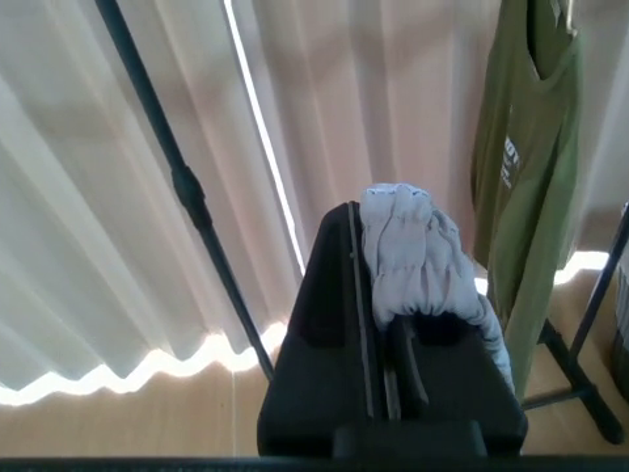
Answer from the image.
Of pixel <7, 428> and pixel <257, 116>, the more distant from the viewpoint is pixel <7, 428>.
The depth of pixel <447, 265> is 9.1 cm.
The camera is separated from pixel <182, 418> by 125.1 cm.
